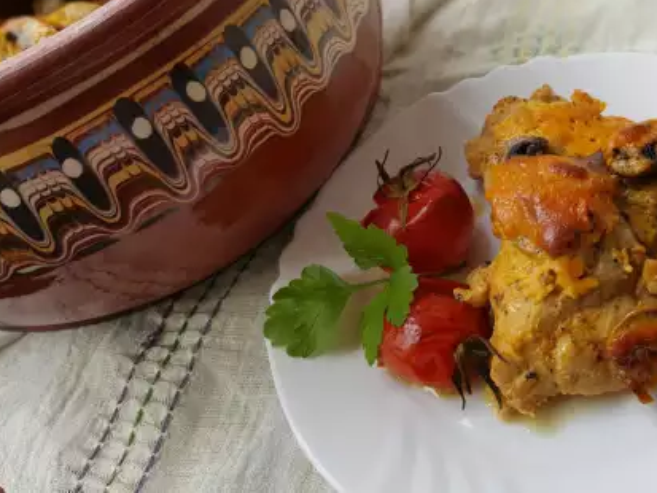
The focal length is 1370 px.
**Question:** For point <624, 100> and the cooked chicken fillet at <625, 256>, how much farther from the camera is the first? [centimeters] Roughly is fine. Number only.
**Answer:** 8

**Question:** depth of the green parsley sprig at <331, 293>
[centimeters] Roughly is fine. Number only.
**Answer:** 43

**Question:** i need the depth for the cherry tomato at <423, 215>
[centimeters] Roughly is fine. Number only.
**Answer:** 44

